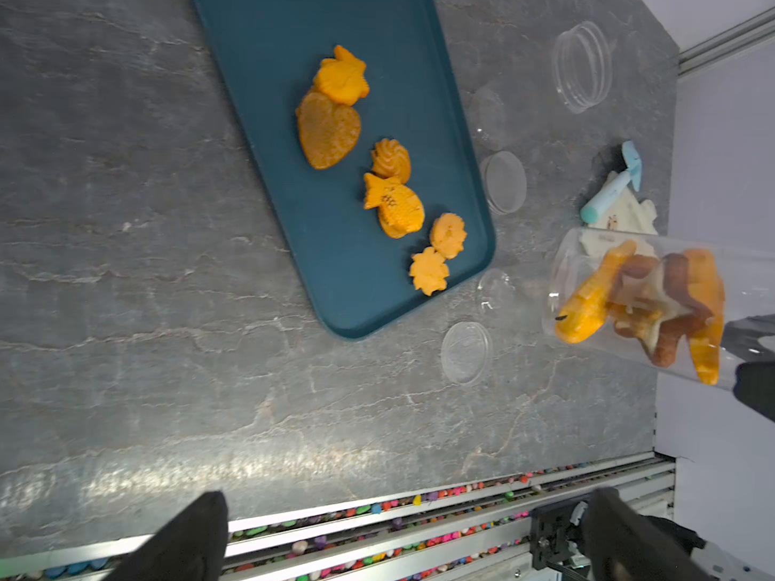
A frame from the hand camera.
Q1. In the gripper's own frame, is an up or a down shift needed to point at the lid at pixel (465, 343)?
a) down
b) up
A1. a

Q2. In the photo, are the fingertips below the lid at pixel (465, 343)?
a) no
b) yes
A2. b

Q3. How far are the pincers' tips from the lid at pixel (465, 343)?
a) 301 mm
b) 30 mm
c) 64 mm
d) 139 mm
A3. a

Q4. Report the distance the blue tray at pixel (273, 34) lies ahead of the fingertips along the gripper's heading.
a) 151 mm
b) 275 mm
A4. b

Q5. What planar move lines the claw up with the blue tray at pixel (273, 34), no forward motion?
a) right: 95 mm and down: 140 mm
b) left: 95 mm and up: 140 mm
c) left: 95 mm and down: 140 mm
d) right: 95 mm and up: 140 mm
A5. b

